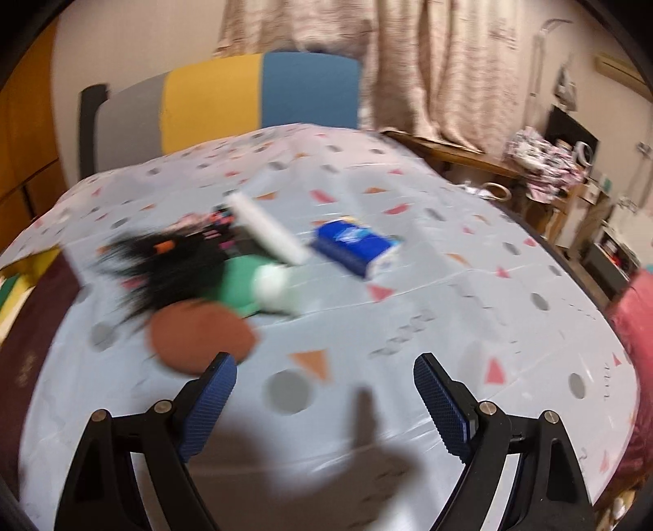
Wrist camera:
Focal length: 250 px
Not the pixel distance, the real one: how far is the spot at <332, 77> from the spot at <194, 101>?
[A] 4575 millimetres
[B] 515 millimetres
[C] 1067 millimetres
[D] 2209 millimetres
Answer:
[B]
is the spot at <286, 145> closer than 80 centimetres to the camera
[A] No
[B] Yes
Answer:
[B]
